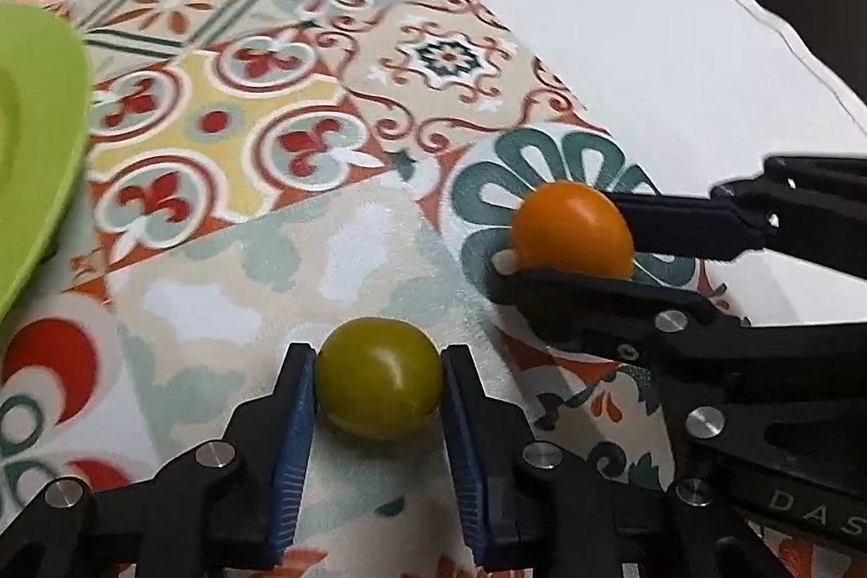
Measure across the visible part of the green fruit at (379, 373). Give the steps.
Physical size ≈ 2.9 cm
Edges: (379, 317), (379, 443)
Apparent size = 443 − 317 = 126 px
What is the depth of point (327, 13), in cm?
21.8
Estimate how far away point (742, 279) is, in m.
0.16
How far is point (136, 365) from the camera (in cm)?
12.6
